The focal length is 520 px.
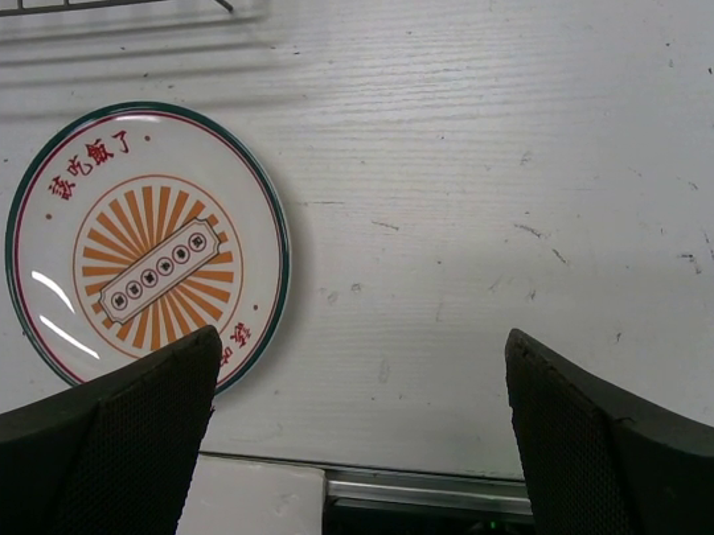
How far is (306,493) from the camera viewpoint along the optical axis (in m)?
0.306

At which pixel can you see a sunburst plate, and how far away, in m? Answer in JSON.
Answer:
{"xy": [148, 251], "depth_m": 0.320}

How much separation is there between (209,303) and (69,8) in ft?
0.638

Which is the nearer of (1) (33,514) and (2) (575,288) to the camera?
(1) (33,514)

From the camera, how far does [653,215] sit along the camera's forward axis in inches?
10.53

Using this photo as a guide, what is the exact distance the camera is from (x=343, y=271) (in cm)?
30.2

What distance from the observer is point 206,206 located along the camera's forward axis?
0.313m

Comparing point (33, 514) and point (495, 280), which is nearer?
point (33, 514)

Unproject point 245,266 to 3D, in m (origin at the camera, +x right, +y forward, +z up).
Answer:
(-0.065, 0.305, 0.001)

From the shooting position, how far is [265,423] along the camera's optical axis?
315 millimetres

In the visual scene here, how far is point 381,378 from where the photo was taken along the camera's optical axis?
0.300 meters

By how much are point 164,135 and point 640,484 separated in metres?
0.309

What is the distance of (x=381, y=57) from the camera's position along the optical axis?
0.293m

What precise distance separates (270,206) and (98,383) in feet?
0.670

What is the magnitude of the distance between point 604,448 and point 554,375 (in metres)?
0.026

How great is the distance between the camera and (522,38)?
278 mm

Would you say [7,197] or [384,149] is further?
[7,197]

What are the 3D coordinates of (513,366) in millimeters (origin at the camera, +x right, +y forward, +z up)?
(42, 137, -27)
